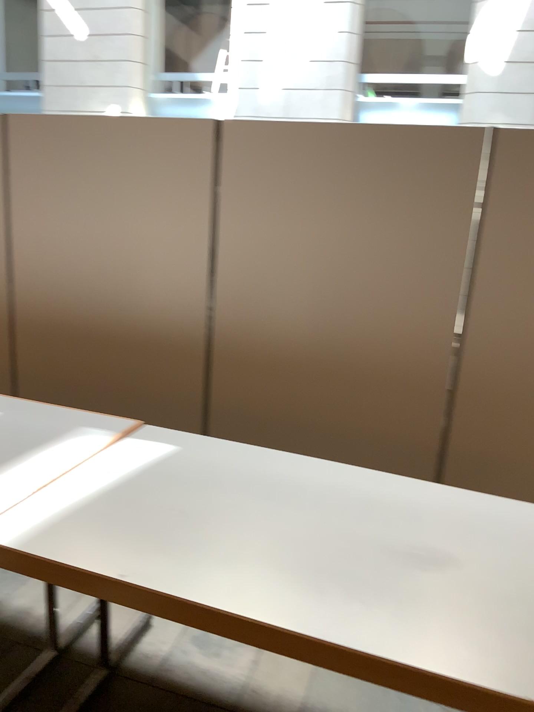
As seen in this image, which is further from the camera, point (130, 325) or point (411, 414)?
point (130, 325)

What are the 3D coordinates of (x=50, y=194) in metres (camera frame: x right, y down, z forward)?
(-1.16, -0.83, 3.18)

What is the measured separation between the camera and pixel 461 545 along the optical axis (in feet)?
5.05

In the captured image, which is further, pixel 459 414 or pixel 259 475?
pixel 459 414

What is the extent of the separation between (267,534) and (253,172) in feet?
6.05

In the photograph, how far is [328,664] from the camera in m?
1.23

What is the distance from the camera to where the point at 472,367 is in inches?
107

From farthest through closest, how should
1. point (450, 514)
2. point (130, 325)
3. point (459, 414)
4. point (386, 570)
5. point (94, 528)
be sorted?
point (130, 325)
point (459, 414)
point (450, 514)
point (94, 528)
point (386, 570)

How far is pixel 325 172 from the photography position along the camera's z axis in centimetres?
272

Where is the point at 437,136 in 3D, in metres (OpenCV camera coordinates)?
(0.74, -0.91, 2.55)

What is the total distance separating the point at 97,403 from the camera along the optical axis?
336 centimetres

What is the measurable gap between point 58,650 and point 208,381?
1.42 m

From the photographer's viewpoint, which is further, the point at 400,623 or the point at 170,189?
the point at 170,189

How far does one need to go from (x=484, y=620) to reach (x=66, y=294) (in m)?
2.70

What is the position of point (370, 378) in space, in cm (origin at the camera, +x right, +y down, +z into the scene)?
(50, 15, 286)

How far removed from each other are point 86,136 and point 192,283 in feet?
3.08

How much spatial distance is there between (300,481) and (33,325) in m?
2.18

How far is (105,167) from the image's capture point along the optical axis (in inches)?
120

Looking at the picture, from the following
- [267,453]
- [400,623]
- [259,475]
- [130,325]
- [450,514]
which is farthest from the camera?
[130,325]

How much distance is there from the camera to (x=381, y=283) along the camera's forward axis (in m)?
2.75

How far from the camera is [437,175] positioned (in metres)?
2.58

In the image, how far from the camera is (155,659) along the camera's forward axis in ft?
6.77

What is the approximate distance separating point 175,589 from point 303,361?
1761mm
